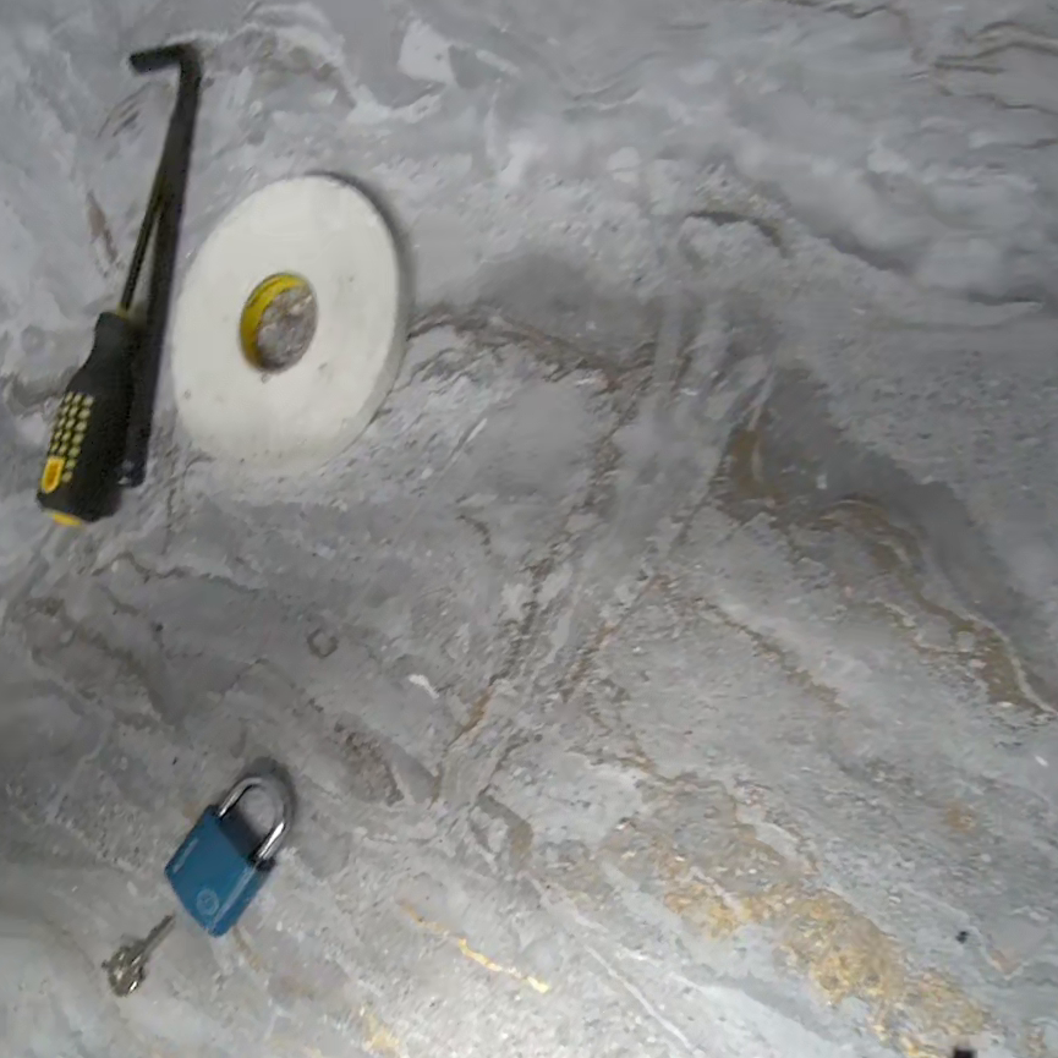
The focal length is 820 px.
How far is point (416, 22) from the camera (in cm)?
34.6
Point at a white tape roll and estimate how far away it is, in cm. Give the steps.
Position in the image: (302, 237)
Opposite edges: (267, 466), (309, 176)
Size in the image = √((309 - 267)² + (466 - 176)²) = 293 px
Actual size ≈ 11.7 cm
Depth = focal length · actual size / size in the image = 820 · 11.7 / 293 = 32.7 cm
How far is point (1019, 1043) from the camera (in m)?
0.235
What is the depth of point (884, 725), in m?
0.255
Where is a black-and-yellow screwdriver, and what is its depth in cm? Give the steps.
Position in the image: (99, 442)
Opposite edges: (81, 523), (185, 44)
Size in the image = √((185 - 81)² + (523 - 44)²) = 490 px
Actual size ≈ 22.0 cm
Depth = focal length · actual size / size in the image = 820 · 22.0 / 490 = 36.8 cm
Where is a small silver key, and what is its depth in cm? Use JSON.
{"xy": [124, 966], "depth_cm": 36.1}
